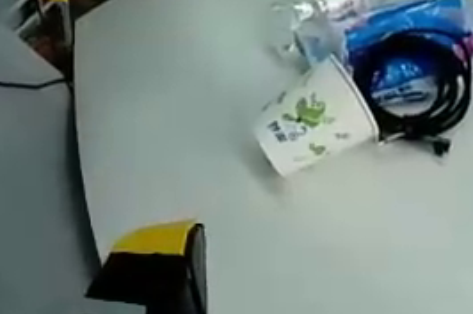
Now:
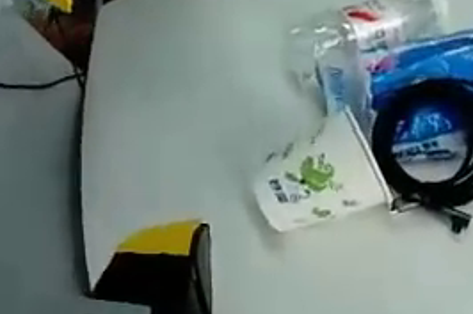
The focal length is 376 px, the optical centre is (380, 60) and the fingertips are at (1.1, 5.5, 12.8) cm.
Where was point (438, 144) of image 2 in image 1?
[411, 87]
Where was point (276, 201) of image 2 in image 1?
[276, 141]
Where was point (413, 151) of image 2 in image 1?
[390, 95]
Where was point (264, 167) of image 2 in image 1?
[261, 116]
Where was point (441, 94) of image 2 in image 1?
[409, 46]
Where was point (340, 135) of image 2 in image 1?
[328, 76]
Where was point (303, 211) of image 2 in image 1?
[301, 148]
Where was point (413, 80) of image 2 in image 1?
[383, 36]
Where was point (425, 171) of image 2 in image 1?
[404, 108]
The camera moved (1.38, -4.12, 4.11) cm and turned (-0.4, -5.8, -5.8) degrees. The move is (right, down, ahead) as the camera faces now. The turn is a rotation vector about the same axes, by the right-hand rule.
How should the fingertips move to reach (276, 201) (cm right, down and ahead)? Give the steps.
Same point in image 1: (276, 141)
Lens distortion: too large to triangulate
Estimated depth ≈ 22.1 cm
Right of the camera ≈ -6.6 cm
Down from the camera ≈ 9.1 cm
From the fingertips = (right, down, depth) − fingertips = (-6.6, 9.1, 22.1) − (1.1, 5.5, 12.8) = (-7.7, 3.6, 9.3) cm
Would the fingertips close on that exact spot? no
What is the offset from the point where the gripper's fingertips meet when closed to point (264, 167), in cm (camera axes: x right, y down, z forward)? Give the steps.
Same point in image 1: (261, 116)
Lens distortion: too large to triangulate
Estimated depth ≈ 23.5 cm
Right of the camera ≈ -7.8 cm
Down from the camera ≈ 7.2 cm
From the fingertips = (right, down, depth) − fingertips = (-7.8, 7.2, 23.5) − (1.1, 5.5, 12.8) = (-8.9, 1.7, 10.7) cm
Would the fingertips close on that exact spot? no
